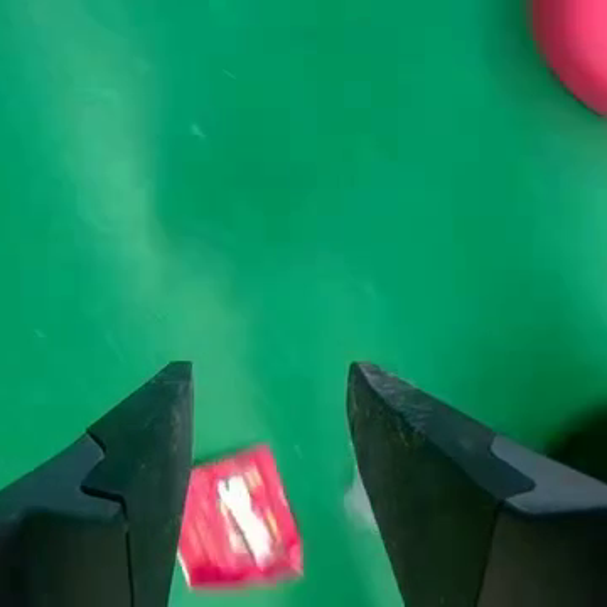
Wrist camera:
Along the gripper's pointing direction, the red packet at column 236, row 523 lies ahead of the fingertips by 0.150 metres.
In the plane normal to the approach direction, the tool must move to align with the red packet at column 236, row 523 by 0.009 metres to the left and 0.172 metres down.
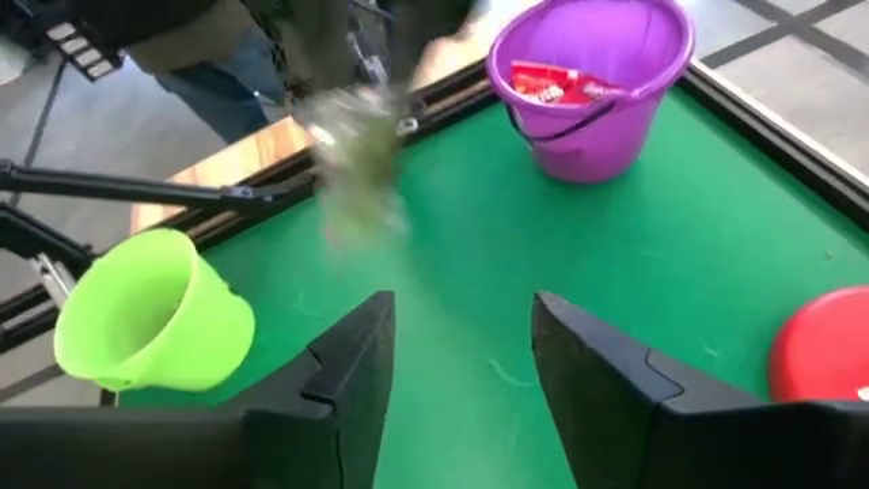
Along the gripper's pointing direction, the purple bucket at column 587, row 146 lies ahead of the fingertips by 0.291 metres.
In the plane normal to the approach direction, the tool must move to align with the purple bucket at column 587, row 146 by 0.122 metres to the right and 0.000 metres up.
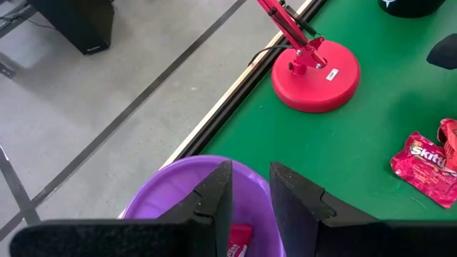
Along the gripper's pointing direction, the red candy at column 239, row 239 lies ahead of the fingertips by 0.148 metres.
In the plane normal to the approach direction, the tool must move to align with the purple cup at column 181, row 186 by 0.069 metres to the left and 0.101 metres down.
